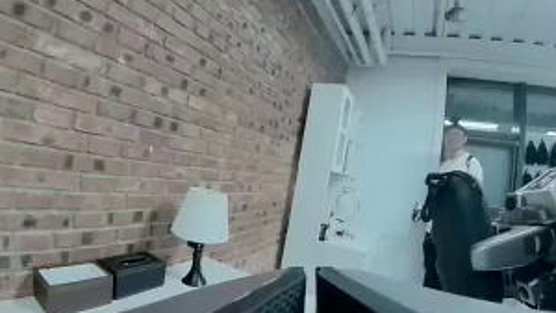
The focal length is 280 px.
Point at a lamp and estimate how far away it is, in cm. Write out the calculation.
Pixel: (201, 223)
Edge pixels: (180, 237), (227, 237)
Size in pixels = 227 - 180 = 47 px
Physical size ≈ 16.7 cm
Distance from the camera = focal length × physical size / size in pixels = 280 × 16.7 / 47 = 99.5 cm
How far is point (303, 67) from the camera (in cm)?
218.1
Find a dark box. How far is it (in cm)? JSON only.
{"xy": [134, 273], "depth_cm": 75.0}
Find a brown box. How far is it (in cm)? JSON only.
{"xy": [69, 289], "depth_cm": 54.2}
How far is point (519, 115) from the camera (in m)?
2.955
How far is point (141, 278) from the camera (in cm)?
77.7
